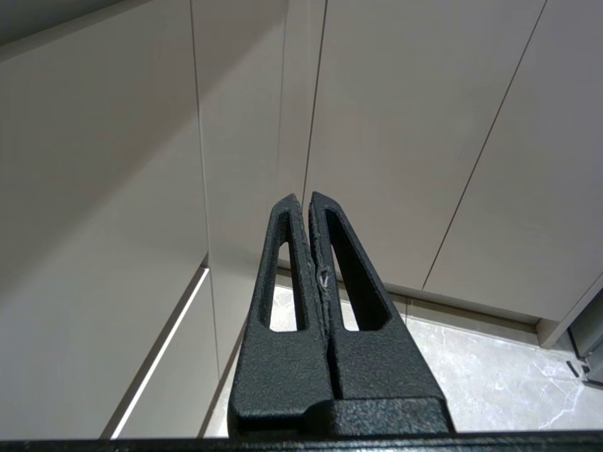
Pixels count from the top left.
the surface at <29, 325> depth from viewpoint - 9.1 in
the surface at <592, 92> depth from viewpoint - 26.7 in
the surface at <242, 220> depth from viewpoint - 25.6 in
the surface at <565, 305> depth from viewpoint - 37.7 in
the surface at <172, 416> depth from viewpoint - 21.2 in
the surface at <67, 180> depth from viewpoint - 9.4 in
